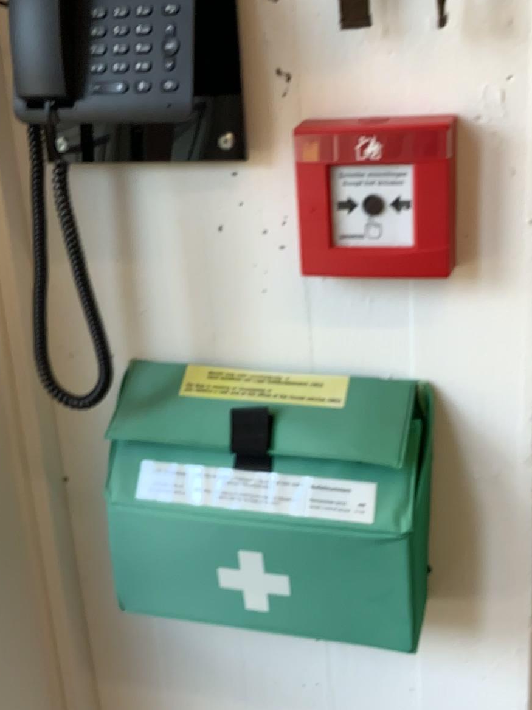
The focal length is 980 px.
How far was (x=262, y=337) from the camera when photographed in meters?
0.95

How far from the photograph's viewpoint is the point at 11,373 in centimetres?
101

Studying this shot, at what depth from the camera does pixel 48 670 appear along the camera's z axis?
1127mm

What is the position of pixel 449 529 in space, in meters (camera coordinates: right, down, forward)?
(0.18, 0.17, 0.98)

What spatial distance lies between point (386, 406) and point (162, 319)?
24 cm

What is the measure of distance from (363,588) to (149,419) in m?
0.26

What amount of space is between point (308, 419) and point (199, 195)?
232 millimetres

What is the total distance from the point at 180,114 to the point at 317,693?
0.66m

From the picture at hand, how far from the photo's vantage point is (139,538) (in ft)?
3.14

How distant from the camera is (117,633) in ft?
3.77

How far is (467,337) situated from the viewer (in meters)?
0.90

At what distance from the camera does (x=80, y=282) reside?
92 centimetres

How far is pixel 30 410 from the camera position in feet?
3.40

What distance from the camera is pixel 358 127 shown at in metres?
0.83

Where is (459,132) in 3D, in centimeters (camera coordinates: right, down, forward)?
(16, -19, 83)

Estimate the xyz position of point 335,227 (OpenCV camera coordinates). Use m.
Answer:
(0.06, -0.11, 0.86)
